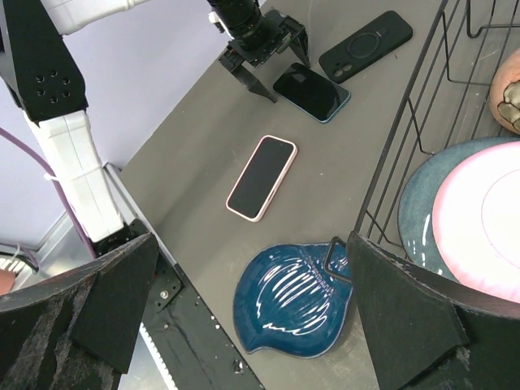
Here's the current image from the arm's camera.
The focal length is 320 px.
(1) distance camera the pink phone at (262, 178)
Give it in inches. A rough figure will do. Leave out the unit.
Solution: 22
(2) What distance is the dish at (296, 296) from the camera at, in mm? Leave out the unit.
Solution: 436
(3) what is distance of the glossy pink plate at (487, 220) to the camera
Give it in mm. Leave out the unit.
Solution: 329
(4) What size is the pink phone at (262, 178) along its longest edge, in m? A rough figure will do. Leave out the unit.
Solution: 0.15
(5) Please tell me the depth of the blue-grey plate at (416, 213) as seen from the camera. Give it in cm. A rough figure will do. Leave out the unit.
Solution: 39
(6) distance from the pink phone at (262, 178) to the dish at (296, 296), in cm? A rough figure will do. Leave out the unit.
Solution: 21
